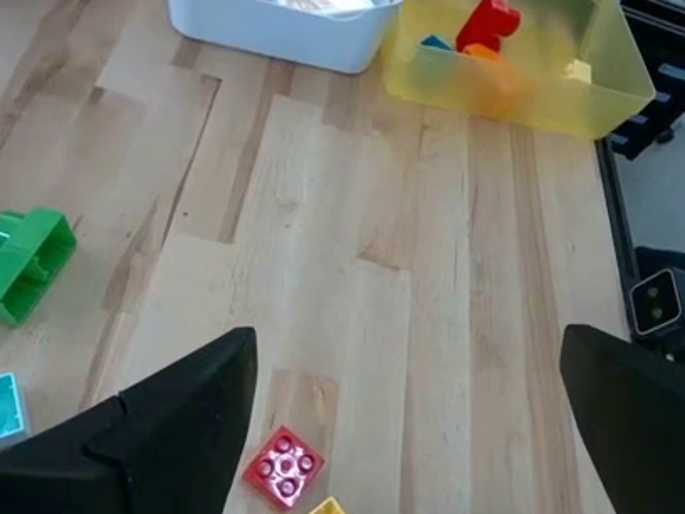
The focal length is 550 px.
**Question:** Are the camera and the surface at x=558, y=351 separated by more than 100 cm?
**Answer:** No.

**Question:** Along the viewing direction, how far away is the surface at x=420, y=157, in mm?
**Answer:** 467

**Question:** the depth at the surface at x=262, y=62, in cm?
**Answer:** 47.6

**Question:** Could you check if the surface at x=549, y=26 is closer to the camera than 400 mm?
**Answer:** No.

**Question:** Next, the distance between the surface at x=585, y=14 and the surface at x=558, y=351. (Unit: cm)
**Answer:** 41.9

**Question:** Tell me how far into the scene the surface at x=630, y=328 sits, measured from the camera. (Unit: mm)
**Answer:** 426

